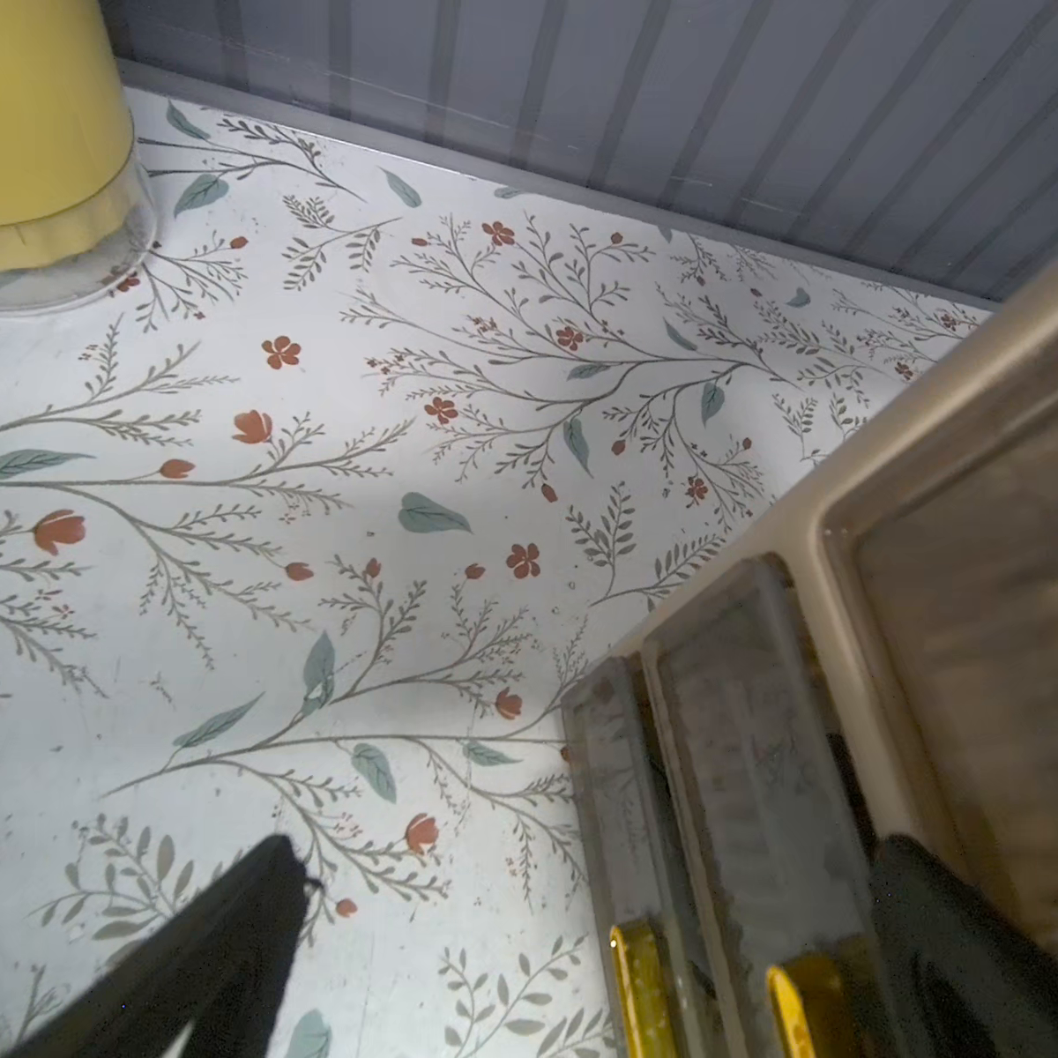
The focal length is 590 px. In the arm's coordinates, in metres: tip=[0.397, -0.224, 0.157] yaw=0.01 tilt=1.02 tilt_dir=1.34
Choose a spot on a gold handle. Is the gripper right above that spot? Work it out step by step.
Gold handle: at (635, 945)
Spot straight below the gripper: (440, 873)
Offset right in the image ≈ 0.045 m
Offset up in the image ≈ -0.016 m
Image right, in the arm's axes = (cos(yaw), sin(yaw)) = (cos(0.01), sin(0.01)) = (1.000, 0.010)
Image up, in the arm's axes = (-sin(yaw), cos(yaw)) = (-0.010, 1.000)
Move = offset right × image right + offset up × image up = 0.045 × (1.000, 0.010) + (-0.016) × (-0.010, 1.000) = (0.045, -0.016) m
Target = tip + move = (0.397, -0.224) + (0.045, -0.016) = (0.442, -0.240) m
Length of the move = √(0.045² + (-0.016)²) = 0.048 m
Lined up (within 0.02 m)? 0.048 ≥ 0.02, so no
